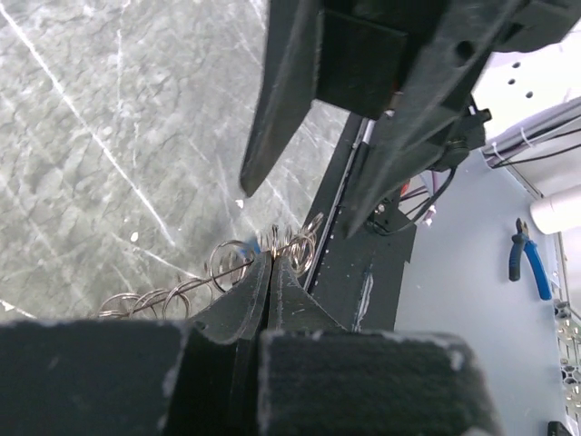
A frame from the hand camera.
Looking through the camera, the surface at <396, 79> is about 16.8 cm away.
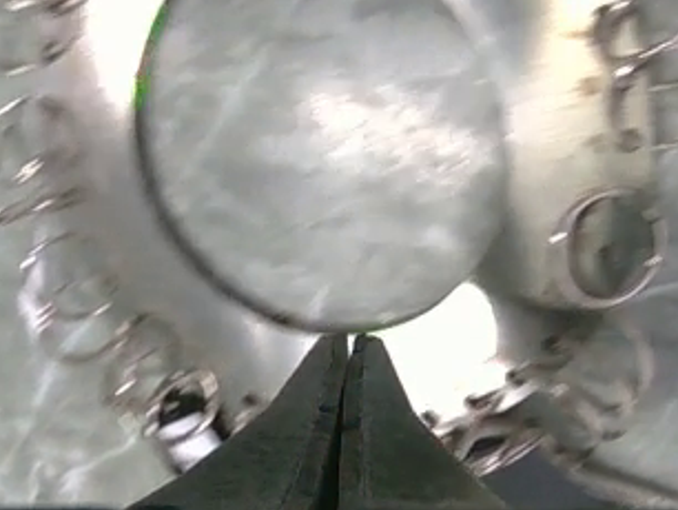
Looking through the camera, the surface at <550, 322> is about 18.0 cm away.
